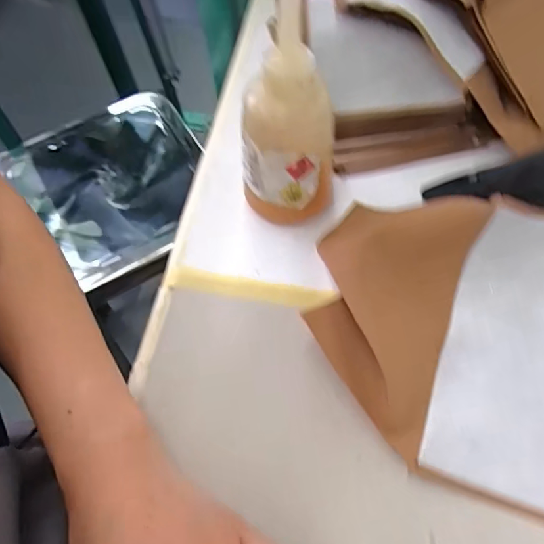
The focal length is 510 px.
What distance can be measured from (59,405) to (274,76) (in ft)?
0.71

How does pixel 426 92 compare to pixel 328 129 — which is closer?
pixel 328 129

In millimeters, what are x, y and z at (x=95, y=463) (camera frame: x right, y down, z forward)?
(-88, 97, 251)

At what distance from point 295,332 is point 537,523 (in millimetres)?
173

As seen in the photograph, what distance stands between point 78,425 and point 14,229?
0.13 meters

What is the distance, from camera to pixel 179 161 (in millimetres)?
728

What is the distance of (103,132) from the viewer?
0.79 meters

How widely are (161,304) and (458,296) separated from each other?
7.74 inches

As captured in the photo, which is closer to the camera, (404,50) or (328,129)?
(328,129)

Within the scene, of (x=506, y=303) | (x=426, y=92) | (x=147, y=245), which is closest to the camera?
(x=506, y=303)

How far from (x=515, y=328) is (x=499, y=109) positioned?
175mm

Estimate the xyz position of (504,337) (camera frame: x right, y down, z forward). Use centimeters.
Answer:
(14.6, 4.2, 31.0)

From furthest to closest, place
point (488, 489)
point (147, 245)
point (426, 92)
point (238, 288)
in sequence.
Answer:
point (147, 245), point (426, 92), point (238, 288), point (488, 489)

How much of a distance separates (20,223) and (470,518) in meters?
0.32

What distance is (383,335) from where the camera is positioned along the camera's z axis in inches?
12.55

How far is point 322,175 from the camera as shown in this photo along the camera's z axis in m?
0.35

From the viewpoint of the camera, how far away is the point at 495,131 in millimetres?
400

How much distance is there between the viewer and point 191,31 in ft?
3.84

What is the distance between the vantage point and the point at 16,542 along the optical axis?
21.6 centimetres

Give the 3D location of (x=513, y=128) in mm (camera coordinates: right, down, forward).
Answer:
(185, -109, 390)

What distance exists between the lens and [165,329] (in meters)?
0.33

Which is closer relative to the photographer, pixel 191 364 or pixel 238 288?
pixel 191 364

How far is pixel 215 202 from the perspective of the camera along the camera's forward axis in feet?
1.28
